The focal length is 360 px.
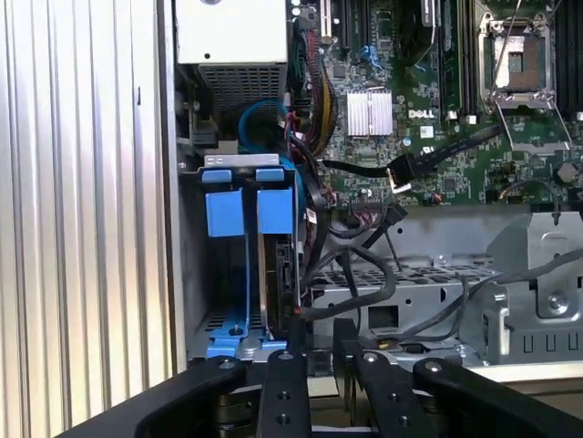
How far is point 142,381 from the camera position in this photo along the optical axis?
0.363 m

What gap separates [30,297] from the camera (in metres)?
0.354

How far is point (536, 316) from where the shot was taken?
0.284 meters

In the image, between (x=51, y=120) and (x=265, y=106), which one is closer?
(x=265, y=106)

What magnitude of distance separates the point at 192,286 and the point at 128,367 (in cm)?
18.3

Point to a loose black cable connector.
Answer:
(401,173)

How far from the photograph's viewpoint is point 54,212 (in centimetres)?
35.4

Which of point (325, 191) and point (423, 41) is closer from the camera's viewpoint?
point (423, 41)

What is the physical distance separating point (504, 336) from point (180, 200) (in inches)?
8.34

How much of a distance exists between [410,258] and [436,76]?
18.5 centimetres

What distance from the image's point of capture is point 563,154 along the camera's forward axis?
0.368 meters

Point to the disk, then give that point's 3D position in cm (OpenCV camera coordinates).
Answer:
(276,269), at (-1.0, 2.9, 22.1)

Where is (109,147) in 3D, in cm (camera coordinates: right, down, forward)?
(-18.3, -7.6, 35.8)

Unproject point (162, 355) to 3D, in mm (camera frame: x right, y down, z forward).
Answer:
(-132, 135, 365)

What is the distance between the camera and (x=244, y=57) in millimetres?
202

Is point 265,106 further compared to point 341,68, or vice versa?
point 341,68

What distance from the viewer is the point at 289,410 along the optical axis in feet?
0.273

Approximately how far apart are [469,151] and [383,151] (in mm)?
90

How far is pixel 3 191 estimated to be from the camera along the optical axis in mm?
351
